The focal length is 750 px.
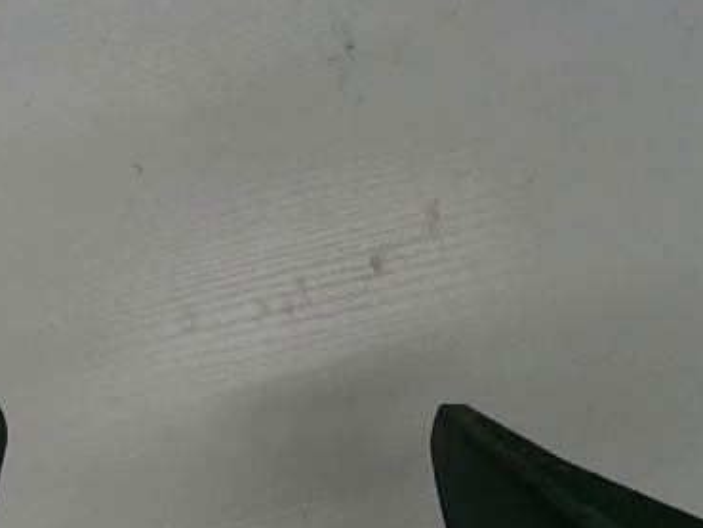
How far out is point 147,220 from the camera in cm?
29.7

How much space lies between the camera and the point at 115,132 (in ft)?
0.99

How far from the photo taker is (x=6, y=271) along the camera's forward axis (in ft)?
0.97

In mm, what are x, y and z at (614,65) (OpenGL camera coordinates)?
(96, 73, -299)

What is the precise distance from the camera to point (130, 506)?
28.6 centimetres

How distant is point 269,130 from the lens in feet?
0.98

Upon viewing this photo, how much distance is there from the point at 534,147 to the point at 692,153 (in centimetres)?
5.6

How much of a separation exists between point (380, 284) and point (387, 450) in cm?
6.4

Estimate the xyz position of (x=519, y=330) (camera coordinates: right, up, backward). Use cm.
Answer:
(6.2, -2.6, -29.0)

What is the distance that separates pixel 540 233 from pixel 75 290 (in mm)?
184

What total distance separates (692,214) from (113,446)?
0.24m

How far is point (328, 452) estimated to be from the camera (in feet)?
0.94

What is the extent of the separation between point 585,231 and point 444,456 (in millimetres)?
172

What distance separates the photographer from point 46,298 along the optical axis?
0.29 metres

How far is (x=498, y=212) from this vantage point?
29.4cm

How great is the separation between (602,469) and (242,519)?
13.7cm

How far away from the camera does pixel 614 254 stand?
292 mm

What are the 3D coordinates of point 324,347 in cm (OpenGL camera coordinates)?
(-1.1, -3.3, -29.0)
